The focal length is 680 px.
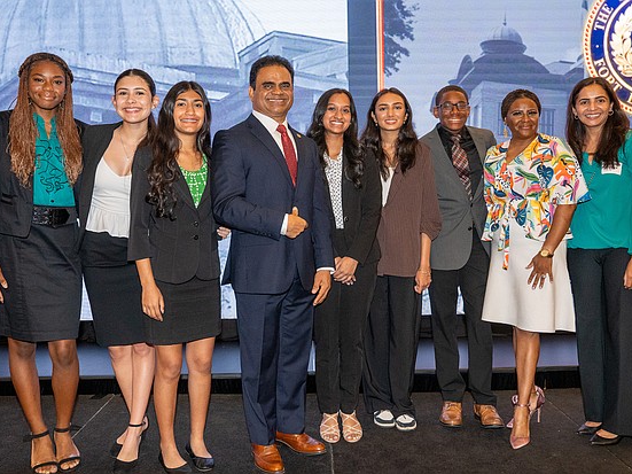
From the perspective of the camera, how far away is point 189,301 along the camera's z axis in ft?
9.27

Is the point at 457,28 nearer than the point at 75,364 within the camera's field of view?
No

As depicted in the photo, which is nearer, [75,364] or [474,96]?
[75,364]

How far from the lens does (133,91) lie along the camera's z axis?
2.84 m

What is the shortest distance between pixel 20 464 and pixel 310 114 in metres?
3.09

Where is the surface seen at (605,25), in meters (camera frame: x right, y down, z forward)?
(2.16, -1.58, 5.11)

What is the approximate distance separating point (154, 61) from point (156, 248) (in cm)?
269

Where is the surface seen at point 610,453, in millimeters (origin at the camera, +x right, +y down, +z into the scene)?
(1349, 992, 3129)

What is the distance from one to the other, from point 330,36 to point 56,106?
101 inches

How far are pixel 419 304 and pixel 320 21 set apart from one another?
8.21 ft

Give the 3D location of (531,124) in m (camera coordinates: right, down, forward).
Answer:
(1.00, -0.52, 3.16)

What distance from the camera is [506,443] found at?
10.7ft

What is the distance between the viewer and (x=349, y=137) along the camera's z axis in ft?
10.7

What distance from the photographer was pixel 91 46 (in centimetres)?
499

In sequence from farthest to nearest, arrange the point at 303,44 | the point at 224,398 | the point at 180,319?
the point at 303,44
the point at 224,398
the point at 180,319

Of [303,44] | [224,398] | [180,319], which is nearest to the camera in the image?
[180,319]

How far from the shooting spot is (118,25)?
4.98 meters

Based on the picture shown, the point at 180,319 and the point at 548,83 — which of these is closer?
the point at 180,319

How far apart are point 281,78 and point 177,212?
724 mm

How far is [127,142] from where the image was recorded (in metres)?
2.93

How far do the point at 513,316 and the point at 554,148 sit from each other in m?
0.79

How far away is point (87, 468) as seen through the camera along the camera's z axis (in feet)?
9.91

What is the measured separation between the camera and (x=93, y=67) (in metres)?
4.99
